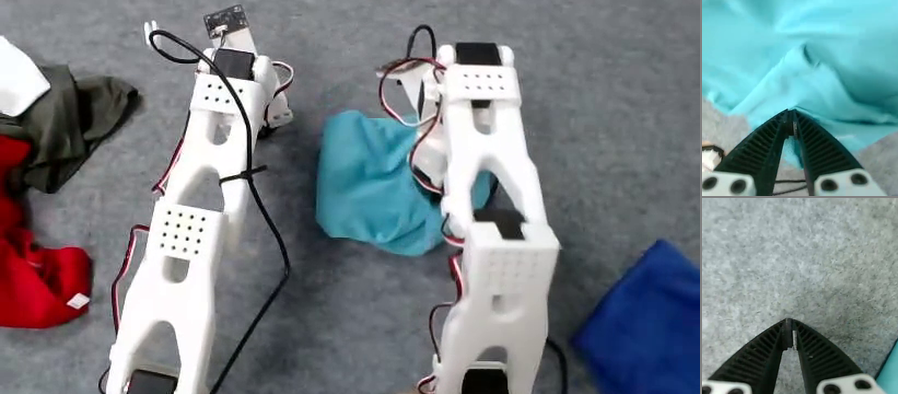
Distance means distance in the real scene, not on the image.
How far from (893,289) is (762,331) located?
0.271 feet

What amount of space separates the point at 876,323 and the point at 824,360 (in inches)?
2.03

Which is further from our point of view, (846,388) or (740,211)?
(740,211)

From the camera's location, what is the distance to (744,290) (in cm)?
11.0

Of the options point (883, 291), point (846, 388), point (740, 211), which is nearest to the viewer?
point (846, 388)

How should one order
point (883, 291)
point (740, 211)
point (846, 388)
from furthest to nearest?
point (883, 291) → point (740, 211) → point (846, 388)

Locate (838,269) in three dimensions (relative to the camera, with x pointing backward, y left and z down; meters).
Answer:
(-0.111, -0.022, -0.015)

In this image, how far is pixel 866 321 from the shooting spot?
0.403 feet

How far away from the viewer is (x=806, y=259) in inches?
4.24

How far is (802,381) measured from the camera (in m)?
0.13

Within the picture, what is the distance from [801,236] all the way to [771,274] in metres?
0.03

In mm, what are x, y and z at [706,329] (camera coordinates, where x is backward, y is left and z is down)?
(-115, 54, 19)

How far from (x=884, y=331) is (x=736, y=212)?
111 mm

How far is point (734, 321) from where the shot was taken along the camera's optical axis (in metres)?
0.12

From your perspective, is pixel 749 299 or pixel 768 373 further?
pixel 749 299

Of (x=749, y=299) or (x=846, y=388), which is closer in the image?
(x=846, y=388)

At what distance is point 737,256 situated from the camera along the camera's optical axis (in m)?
0.10

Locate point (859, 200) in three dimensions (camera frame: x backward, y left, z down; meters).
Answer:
(-0.101, -0.031, -0.049)

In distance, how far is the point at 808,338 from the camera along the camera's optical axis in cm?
10.6

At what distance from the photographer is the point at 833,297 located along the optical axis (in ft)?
0.38

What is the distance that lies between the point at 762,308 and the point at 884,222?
82mm

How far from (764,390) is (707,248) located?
75mm

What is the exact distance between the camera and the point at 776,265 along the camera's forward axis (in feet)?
0.35
